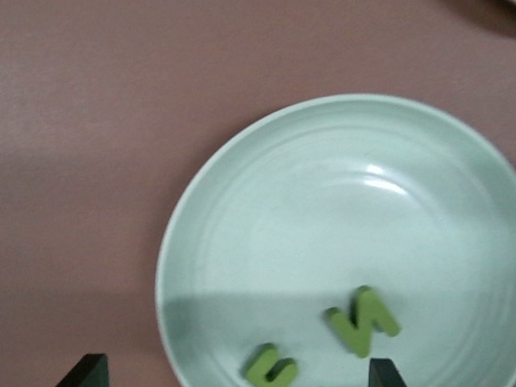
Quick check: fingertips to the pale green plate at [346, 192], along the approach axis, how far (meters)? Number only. 0.078
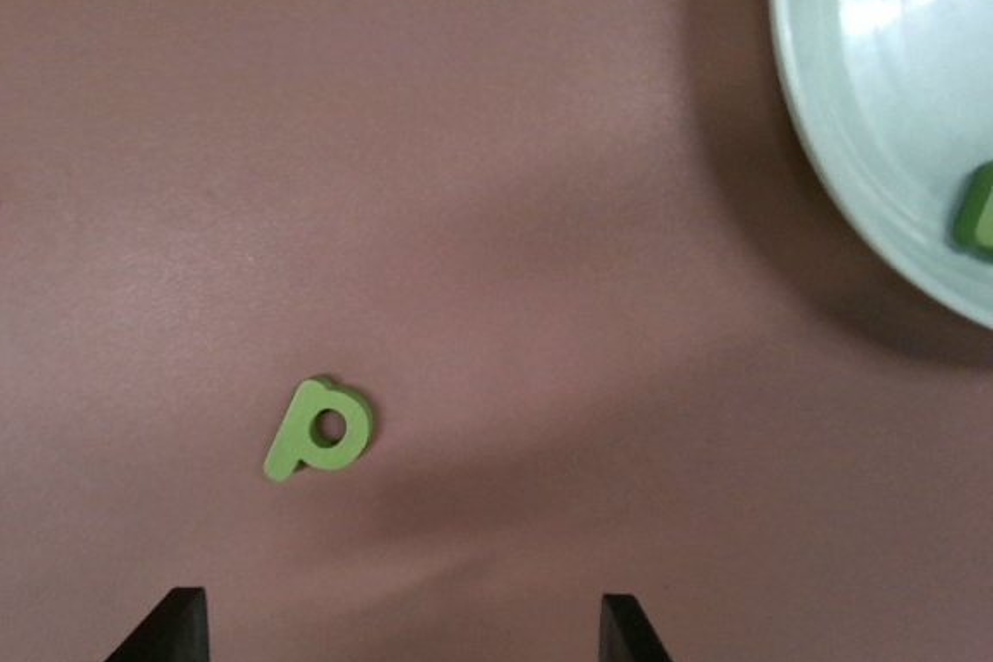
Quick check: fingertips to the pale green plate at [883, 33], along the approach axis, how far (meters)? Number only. 0.023
